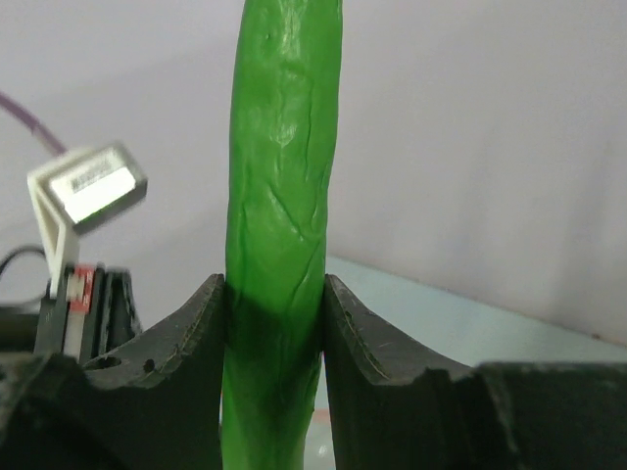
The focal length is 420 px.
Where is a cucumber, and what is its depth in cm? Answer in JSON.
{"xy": [289, 51], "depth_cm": 10.7}
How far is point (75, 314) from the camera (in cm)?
18.0
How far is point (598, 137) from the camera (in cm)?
47.0
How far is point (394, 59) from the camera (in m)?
0.596
